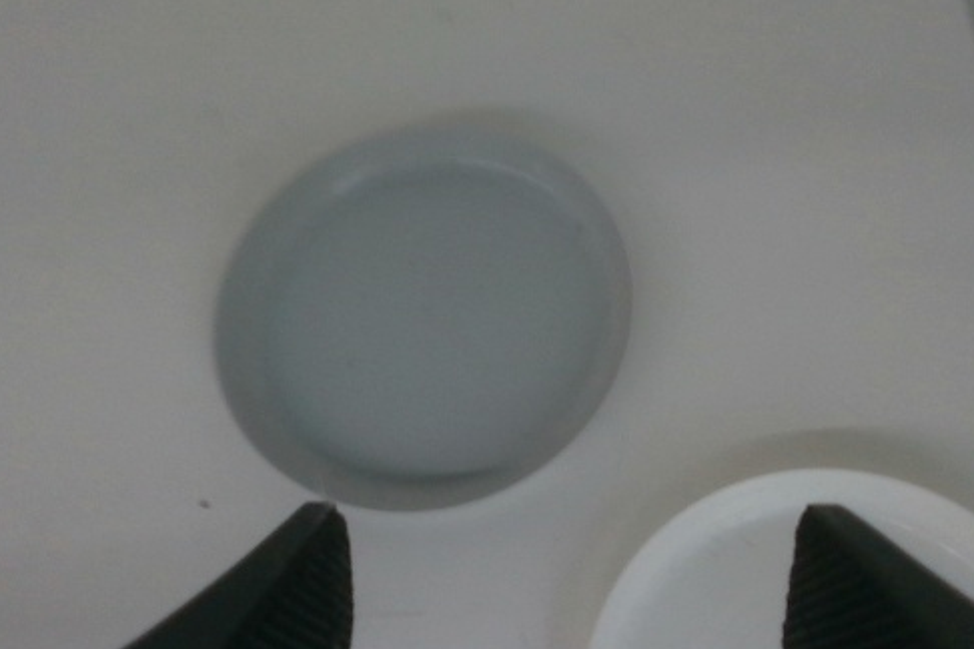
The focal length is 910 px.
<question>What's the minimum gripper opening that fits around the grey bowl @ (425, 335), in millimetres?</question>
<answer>About 192 millimetres.</answer>
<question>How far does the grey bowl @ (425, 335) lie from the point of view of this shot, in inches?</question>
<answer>16.4 inches.</answer>
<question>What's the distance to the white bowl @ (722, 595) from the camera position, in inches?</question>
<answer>The depth is 14.4 inches.</answer>
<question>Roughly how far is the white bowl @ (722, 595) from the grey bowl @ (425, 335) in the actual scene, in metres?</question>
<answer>Approximately 0.170 metres.</answer>
